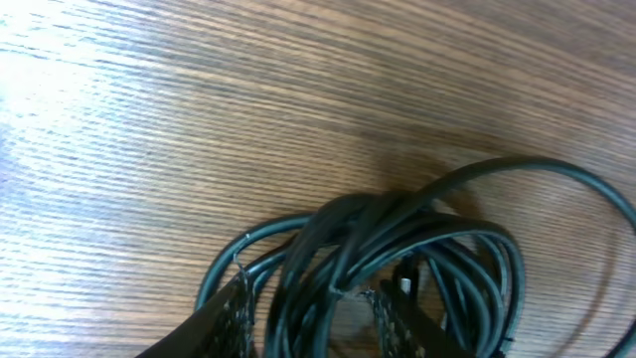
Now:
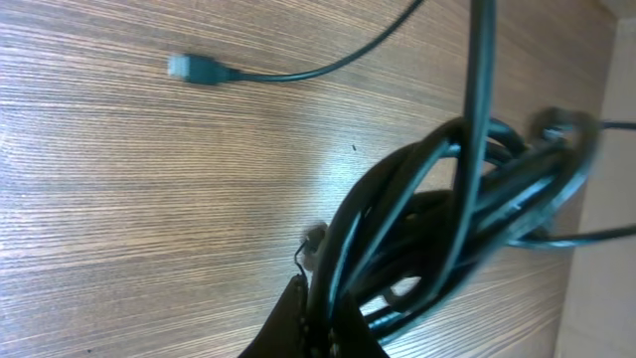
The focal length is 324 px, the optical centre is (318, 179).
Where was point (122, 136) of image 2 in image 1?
[214, 134]
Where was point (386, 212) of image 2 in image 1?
on the gripper
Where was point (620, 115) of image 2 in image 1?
out of view
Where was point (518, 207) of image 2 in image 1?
moved
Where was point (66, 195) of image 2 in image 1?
[103, 226]
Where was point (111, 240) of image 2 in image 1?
[167, 312]
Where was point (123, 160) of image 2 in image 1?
[209, 179]
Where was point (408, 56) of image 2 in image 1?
out of view
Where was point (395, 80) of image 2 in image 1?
out of view
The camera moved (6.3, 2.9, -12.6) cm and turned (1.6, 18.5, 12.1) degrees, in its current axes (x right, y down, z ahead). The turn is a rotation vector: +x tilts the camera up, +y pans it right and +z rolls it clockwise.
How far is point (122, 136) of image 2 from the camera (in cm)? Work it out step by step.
Match in image 1: (214, 134)
Lens distortion: small
With the camera's turn undone = (214, 134) rotated by (-1.6, -18.5, -12.1) degrees = (73, 175)
Parallax in x = 73 - 122 = -49 px
Pixels from centre = 73 - 318 = -245 px
Depth = (focal length * move right - pixels from centre * move ahead) / parallax = (324 * 6.3 - (-245) * (-12.6)) / (-49) = (2041.2 - 3087) / (-49) = -1045.8 / (-49) = 21.3 cm
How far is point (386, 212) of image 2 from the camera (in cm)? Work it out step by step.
Match in image 1: it moves with the camera, so can't triangulate
Estimated depth ~ 8.3 cm
